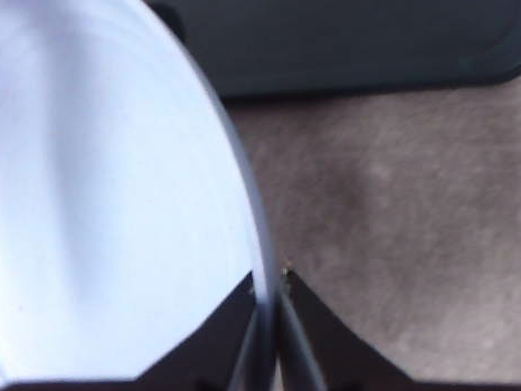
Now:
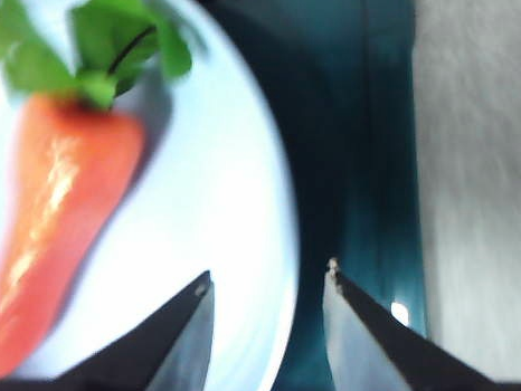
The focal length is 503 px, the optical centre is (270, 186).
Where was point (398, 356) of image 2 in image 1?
on the gripper
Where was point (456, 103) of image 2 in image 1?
out of view
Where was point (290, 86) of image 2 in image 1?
out of view
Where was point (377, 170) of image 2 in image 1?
out of view
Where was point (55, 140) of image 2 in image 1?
out of view
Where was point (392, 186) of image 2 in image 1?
out of view
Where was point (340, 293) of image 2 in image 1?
on the gripper
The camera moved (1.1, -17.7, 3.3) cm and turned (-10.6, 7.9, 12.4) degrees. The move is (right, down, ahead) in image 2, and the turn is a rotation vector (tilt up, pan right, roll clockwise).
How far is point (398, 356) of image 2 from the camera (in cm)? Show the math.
Match in image 1: it moves with the camera, so can't triangulate
Depth by eye ~ 8.7 cm
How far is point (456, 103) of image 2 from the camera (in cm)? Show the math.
Match in image 1: out of view, so can't triangulate
Depth by eye ~ 15.2 cm
